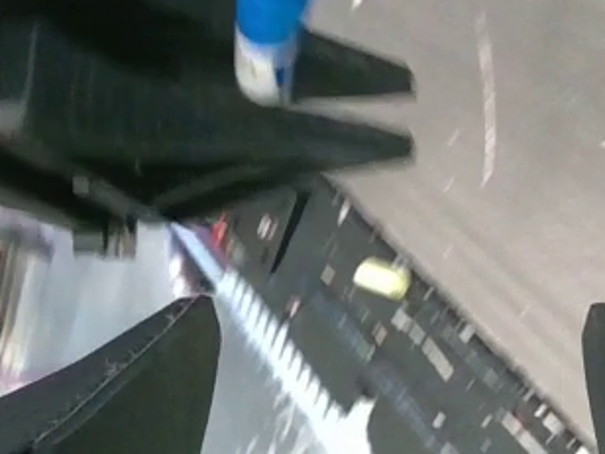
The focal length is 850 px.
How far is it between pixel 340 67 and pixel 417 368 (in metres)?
0.233

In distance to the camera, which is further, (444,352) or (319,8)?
(319,8)

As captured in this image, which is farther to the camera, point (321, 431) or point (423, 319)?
point (321, 431)

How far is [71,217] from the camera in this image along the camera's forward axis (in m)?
0.238

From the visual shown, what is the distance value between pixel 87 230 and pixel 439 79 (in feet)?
0.743

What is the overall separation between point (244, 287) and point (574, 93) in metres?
0.286

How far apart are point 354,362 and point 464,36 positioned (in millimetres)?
188

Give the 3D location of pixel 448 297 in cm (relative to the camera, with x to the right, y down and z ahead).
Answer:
(7.3, 3.5, 41.6)

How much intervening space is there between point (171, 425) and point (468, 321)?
298 mm

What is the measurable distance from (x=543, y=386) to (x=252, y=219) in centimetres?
24.8

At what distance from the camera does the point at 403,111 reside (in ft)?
1.449

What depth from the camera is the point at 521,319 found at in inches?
14.88

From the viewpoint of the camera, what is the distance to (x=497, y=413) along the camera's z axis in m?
0.390

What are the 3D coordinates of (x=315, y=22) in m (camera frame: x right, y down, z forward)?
(0.009, -0.121, 0.505)

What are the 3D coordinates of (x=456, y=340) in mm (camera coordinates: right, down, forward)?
(77, 56, 412)

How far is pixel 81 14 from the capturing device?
0.693 feet

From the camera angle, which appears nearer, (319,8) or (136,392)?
(136,392)

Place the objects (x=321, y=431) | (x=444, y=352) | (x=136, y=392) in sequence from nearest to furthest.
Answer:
(x=136, y=392), (x=444, y=352), (x=321, y=431)

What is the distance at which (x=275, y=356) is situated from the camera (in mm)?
540

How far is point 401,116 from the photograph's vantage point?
0.444 m

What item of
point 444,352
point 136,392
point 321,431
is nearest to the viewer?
point 136,392

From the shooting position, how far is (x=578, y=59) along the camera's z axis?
1.144ft

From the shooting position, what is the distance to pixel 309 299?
511 mm
